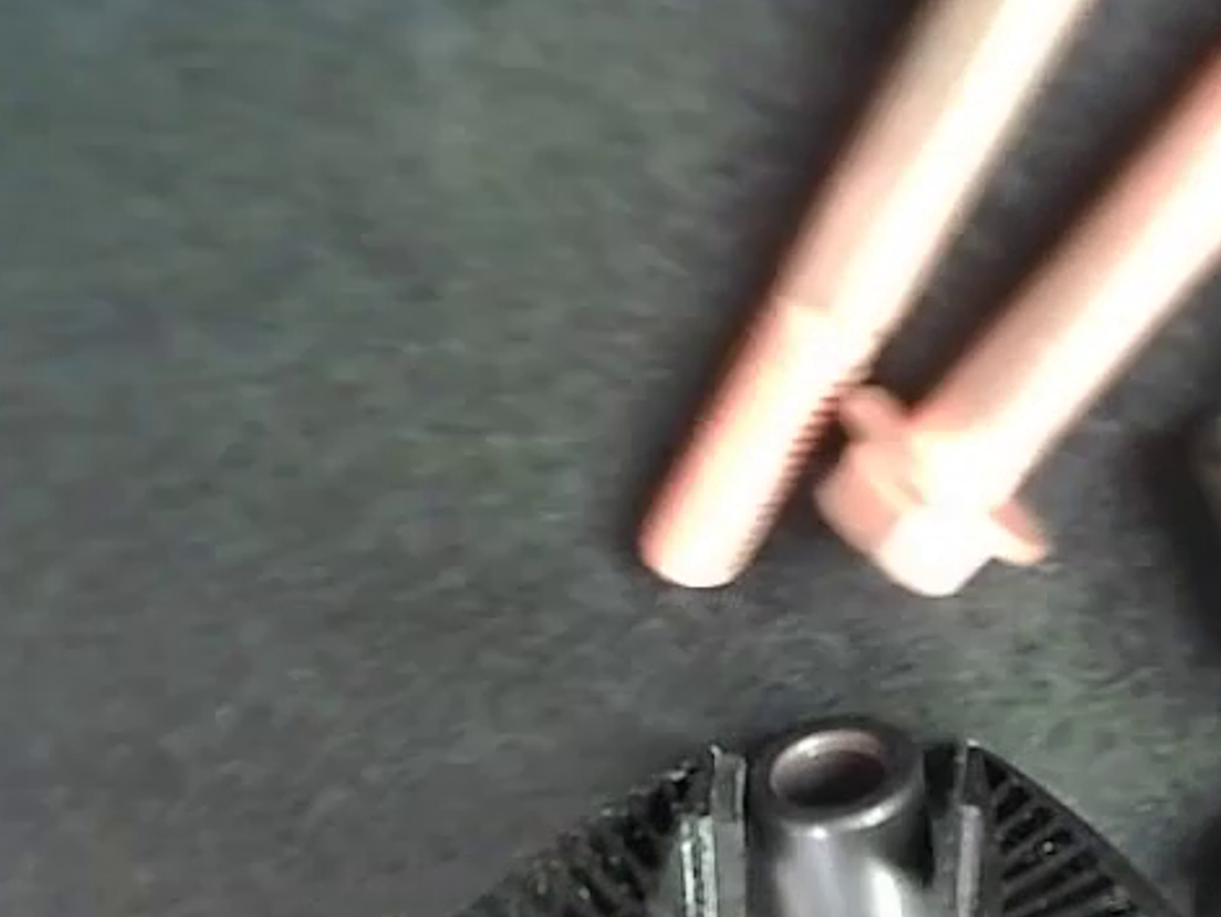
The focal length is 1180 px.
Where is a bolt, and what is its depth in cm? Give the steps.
Position in the image: (905, 185)
Endpoints: (801, 235), (910, 299)
Size in pixels = √((910 − 801)² + (299 − 235)²) = 126 px
True size ≈ 1.1 cm
Depth = focal length × true size ÷ size in pixels = 1180 × 1.1 ÷ 126 = 10.3 cm
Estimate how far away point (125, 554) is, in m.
0.122
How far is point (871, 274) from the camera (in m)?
0.102
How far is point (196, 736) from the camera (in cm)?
13.2
